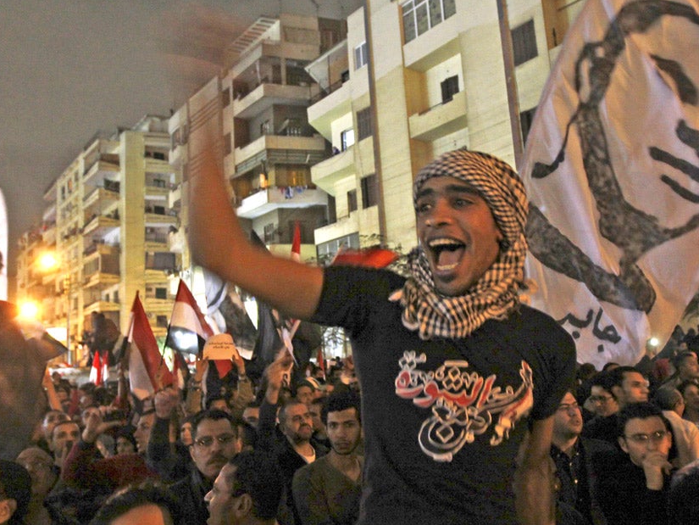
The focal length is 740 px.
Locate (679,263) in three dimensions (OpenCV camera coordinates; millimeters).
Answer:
(2335, 5, 5289)

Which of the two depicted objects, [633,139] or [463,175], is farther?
[633,139]

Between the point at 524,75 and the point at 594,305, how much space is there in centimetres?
1867

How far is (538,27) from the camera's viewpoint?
22.5 metres

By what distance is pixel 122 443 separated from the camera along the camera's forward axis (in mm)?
6572

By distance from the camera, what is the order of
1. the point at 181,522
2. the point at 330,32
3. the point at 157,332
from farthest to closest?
the point at 157,332
the point at 330,32
the point at 181,522

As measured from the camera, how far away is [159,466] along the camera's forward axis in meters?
6.00

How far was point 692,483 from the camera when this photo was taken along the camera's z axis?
10.5 ft

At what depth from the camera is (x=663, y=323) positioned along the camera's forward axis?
5.35 meters

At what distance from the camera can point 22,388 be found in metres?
5.75

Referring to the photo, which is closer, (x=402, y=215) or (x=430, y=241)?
(x=430, y=241)

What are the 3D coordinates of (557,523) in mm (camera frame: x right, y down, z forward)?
(1070, 1338, 3869)

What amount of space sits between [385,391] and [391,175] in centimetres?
2634

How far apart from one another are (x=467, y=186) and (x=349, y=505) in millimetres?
2687

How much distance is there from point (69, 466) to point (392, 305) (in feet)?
14.1

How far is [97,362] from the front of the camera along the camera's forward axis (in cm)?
1646

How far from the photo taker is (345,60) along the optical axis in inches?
1393

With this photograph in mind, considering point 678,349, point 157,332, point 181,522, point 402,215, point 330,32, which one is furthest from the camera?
point 157,332

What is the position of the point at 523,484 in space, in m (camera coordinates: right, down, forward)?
(0.50, 0.64, 2.17)

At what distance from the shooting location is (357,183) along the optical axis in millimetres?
29766

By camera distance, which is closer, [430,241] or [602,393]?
[430,241]

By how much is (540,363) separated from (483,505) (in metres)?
0.43

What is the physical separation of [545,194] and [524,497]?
13.8ft
